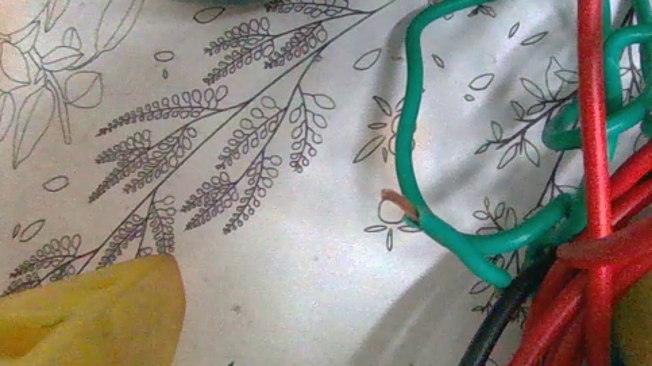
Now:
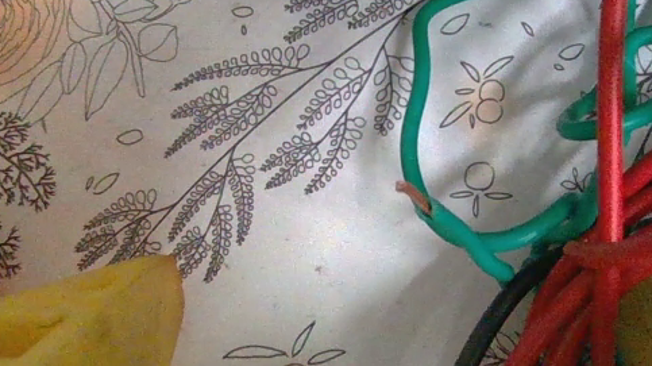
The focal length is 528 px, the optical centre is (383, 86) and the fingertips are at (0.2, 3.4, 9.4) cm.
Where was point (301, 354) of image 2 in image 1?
out of view
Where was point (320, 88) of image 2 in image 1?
[238, 128]
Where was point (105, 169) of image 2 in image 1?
[32, 216]
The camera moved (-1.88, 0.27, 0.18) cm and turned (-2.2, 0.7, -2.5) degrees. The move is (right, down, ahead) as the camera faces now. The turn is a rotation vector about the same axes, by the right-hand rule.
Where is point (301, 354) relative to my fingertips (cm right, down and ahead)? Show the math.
In image 1: out of view, so can't triangulate
Depth by eye ≈ 9.7 cm
Right of the camera = (x - centre x) × depth / focal length = (301 - 383) × 9.7 / 528 = -1.5 cm
Down from the camera = (y - centre y) × depth / focal length = (354 - 86) × 9.7 / 528 = 4.9 cm
From the fingertips = (right, down, depth) - fingertips = (-1.5, 4.9, 9.7) - (0.2, 3.4, 9.4) = (-1.7, 1.5, 0.3) cm
Between the fingers? maybe
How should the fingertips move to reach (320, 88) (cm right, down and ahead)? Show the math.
In image 1: (238, 128)
Lens distortion: small
With the camera's turn undone = (238, 128) rotated by (2.2, -0.7, 2.5) degrees = (230, 101)
Shift in x = 230 - 320 = -90 px
Pixels from centre = 230 - 383 = -153 px
Depth = (focal length × move right - pixels from centre × move ahead) / shift = (528 × (-1.88) - (-153) × 0.18) / (-90) = (-992.64 - (-27.54)) / (-90) = -965.1 / (-90) = 10.7 cm
Right of the camera = (x - centre x) × depth / focal length = (320 - 383) × 10.7 / 528 = -1.3 cm
Down from the camera = (y - centre y) × depth / focal length = (88 - 86) × 10.7 / 528 = 0.0 cm
From the fingertips = (right, down, depth) - fingertips = (-1.3, 0.0, 10.7) - (0.2, 3.4, 9.4) = (-1.5, -3.4, 1.3) cm
Between the fingers? no
